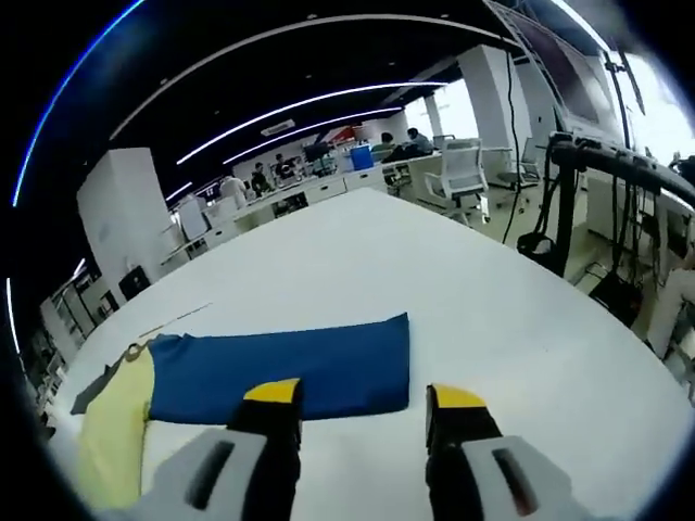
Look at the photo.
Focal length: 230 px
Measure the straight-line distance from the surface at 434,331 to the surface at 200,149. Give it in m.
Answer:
About 5.313 m, straight-line.
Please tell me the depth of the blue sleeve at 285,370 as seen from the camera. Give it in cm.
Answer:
Depth: 19.5 cm.
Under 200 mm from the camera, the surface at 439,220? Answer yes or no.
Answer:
No.
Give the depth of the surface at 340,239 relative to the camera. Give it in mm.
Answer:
Estimated at 463 mm.
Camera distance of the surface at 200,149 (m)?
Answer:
About 3.313 m.
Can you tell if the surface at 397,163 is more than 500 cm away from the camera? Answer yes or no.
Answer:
No.
